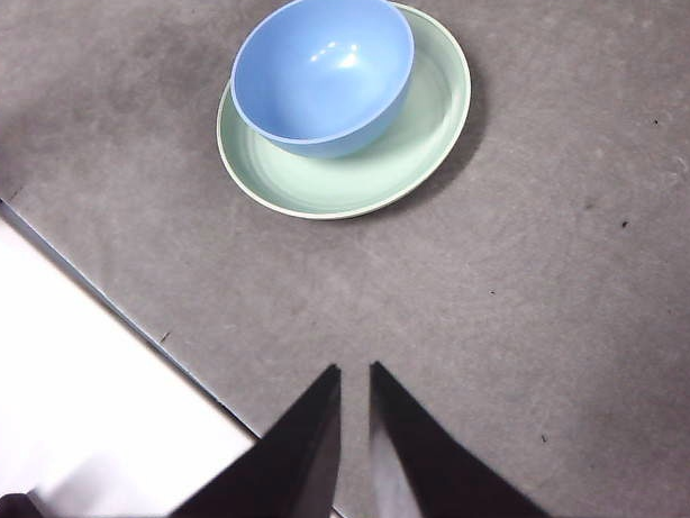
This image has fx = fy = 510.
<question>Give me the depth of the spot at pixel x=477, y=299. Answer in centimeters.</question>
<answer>33 cm.</answer>
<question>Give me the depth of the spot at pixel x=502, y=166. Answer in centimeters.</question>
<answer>36 cm.</answer>
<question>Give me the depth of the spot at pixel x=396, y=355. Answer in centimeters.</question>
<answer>33 cm.</answer>
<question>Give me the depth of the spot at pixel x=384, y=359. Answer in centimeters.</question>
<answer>33 cm.</answer>
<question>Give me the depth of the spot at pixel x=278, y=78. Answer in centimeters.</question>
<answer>40 cm.</answer>
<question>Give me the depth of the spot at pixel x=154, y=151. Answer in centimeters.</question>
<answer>45 cm.</answer>
